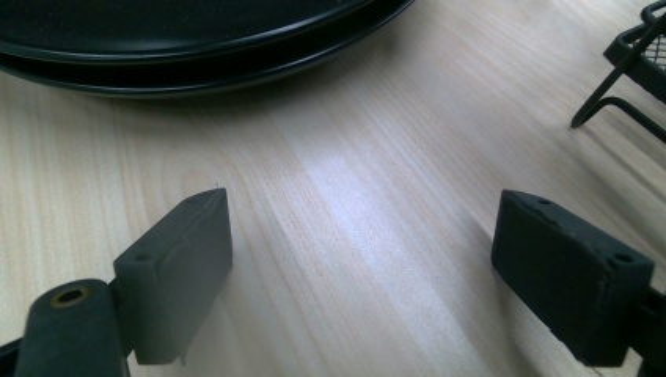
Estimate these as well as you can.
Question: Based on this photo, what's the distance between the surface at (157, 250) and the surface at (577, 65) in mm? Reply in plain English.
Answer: roughly 169 mm

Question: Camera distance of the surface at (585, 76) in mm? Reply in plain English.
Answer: Somewhere near 139 mm.

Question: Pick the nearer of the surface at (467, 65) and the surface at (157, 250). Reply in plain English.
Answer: Pretty sure it's the surface at (157, 250).

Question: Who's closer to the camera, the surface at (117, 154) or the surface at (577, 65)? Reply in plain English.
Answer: The surface at (117, 154).

